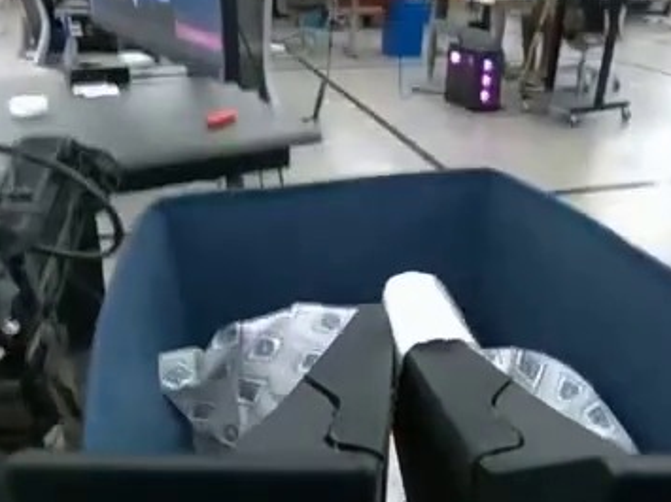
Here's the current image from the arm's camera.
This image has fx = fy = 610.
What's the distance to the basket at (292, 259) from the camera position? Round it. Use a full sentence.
The basket at (292, 259) appears at a camera distance of 45 cm.
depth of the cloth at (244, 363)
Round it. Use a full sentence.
Relative to the camera, the cloth at (244, 363) sits at a depth of 37 cm.
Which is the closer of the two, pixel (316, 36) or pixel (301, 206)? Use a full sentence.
Between pixel (316, 36) and pixel (301, 206), the lens is nearest to pixel (301, 206).
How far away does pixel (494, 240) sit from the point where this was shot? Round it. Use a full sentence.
Along the camera's viewing axis, pixel (494, 240) is 47 cm out.
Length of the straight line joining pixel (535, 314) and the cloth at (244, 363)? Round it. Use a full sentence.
The distance of pixel (535, 314) from the cloth at (244, 363) is about 20 cm.
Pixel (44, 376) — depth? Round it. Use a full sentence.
The z-distance from the camera to pixel (44, 376) is 43 cm.
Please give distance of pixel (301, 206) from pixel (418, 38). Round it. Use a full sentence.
The straight-line distance between pixel (301, 206) and pixel (418, 38) is 536 cm.
